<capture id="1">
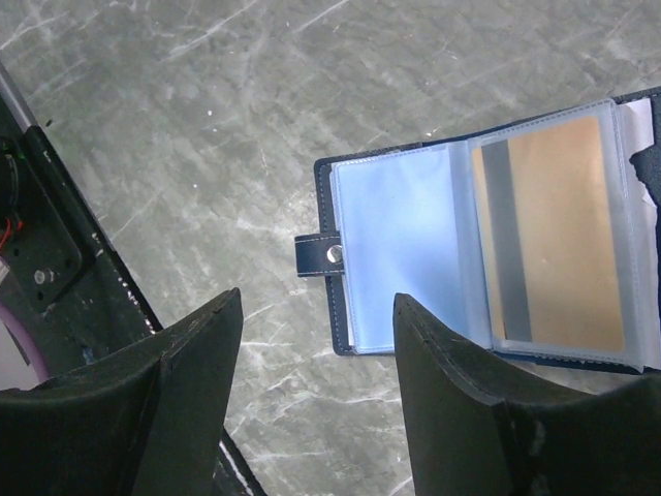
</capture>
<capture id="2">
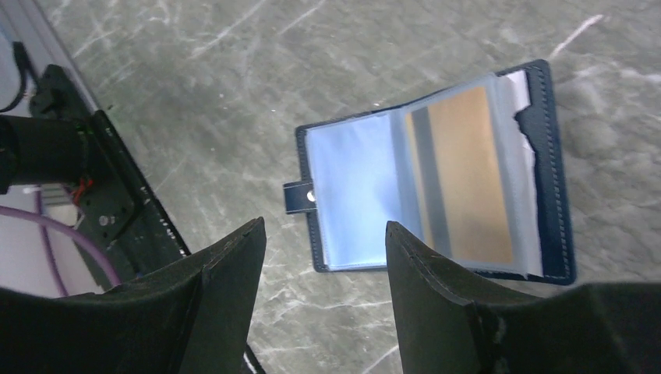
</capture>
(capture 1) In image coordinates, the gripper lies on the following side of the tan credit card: left.
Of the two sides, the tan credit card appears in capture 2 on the right.
